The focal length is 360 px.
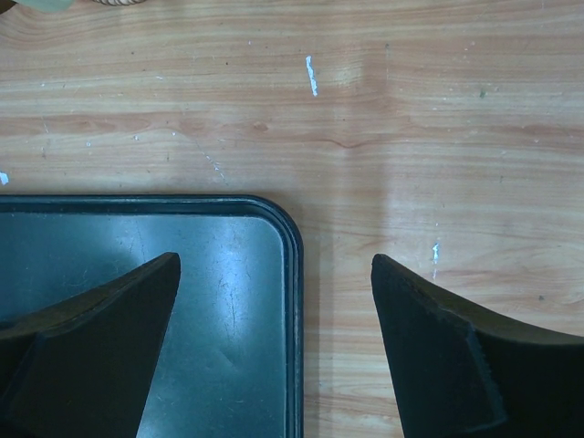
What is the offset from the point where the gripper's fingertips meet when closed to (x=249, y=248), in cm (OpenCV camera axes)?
(-2.2, 0.3, 10.2)

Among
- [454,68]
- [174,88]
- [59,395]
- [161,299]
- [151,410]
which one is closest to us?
[59,395]

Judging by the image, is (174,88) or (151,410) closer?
(174,88)

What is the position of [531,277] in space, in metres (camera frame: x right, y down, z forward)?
(0.156, 0.039, 0.226)

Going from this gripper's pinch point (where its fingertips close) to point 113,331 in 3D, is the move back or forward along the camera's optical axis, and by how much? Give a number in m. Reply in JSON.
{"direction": "back", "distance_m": 0.055}

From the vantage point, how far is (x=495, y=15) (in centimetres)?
21.3

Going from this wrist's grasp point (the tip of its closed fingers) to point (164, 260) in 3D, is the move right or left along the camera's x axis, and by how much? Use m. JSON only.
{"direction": "left", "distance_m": 0.040}

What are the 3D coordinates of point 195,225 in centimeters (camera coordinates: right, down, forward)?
(-6.7, 0.7, 25.6)

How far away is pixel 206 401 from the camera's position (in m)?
0.27

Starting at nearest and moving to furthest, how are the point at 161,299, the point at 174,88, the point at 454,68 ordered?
1. the point at 161,299
2. the point at 454,68
3. the point at 174,88

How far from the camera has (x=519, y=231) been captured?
0.735 ft

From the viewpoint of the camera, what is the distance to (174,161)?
25.4 centimetres

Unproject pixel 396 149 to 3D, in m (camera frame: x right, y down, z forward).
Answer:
(0.070, -0.044, 0.230)

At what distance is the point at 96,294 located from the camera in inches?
3.82

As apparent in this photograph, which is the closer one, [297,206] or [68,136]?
[297,206]

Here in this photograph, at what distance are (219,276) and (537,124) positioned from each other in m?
0.23

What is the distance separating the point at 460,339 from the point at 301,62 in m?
0.21

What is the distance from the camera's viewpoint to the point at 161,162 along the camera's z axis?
25.6 centimetres

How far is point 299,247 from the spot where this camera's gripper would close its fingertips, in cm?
7.6

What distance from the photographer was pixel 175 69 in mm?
247

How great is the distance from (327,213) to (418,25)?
13.2cm

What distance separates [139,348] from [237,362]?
166 mm

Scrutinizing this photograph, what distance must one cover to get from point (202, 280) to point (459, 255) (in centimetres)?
17.9

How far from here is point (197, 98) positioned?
0.809 ft

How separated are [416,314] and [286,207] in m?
0.15

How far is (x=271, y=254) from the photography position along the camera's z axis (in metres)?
0.25

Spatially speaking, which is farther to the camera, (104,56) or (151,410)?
(151,410)
